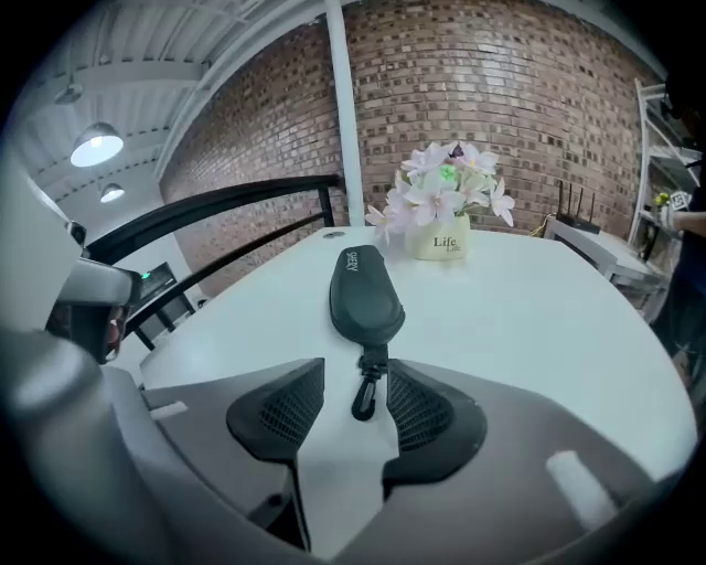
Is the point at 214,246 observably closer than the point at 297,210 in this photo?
No

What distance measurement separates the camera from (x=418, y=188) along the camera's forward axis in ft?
0.633

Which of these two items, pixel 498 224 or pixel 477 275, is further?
pixel 498 224

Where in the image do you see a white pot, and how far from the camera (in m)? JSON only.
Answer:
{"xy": [446, 242], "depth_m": 0.251}

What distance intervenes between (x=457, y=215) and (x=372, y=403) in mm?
281

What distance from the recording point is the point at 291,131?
962 millimetres

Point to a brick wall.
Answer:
(496, 109)

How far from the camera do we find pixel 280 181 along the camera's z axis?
0.636 metres

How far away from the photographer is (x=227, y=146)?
1.201m

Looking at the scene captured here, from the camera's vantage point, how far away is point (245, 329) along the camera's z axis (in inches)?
7.26

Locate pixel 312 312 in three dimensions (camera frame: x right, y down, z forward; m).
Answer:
(-0.053, 0.042, 0.199)

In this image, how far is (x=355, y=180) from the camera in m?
0.889

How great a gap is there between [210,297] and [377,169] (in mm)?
3883

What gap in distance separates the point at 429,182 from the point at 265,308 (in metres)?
0.277

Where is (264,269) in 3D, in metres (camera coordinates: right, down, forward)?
(-0.197, -0.019, 0.332)

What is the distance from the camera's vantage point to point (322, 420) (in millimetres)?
97

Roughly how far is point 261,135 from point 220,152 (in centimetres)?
78.5

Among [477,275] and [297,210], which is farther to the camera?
[297,210]

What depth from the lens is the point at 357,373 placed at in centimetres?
12.7

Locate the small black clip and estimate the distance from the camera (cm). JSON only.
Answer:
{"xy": [363, 396], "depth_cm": 10.6}
